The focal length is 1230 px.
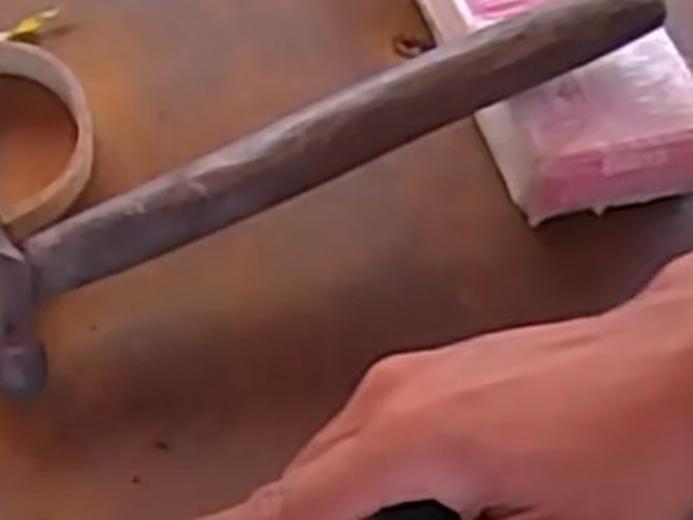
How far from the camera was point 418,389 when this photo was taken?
1.168ft

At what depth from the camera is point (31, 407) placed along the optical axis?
0.437 m

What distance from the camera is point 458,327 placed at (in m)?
0.479

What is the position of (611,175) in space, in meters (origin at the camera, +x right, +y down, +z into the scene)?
(0.097, -0.033, 0.484)

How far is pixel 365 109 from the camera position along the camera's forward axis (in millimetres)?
455

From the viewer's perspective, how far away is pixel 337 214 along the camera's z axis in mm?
485

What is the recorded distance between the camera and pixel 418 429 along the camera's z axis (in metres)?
0.342

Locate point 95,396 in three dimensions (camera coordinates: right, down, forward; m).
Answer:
(-0.091, 0.049, 0.441)

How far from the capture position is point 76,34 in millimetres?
518

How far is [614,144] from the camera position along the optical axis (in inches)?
18.94

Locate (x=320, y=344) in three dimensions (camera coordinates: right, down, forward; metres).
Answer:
(-0.011, 0.031, 0.465)

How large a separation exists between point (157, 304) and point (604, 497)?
18.0cm

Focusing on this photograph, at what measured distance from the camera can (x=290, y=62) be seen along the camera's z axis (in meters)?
0.526
